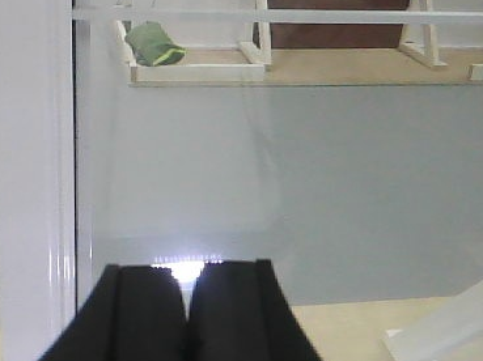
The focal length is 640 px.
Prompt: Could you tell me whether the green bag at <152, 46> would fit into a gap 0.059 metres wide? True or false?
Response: True

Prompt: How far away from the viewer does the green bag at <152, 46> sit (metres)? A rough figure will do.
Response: 0.58 metres

